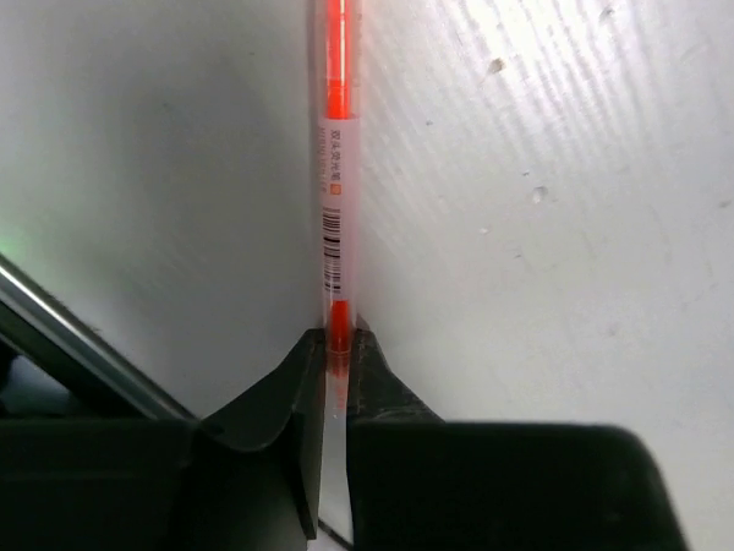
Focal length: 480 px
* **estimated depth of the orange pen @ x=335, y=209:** 12.5 cm.
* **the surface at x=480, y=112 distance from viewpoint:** 11.6 cm.
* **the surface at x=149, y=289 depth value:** 13.9 cm.
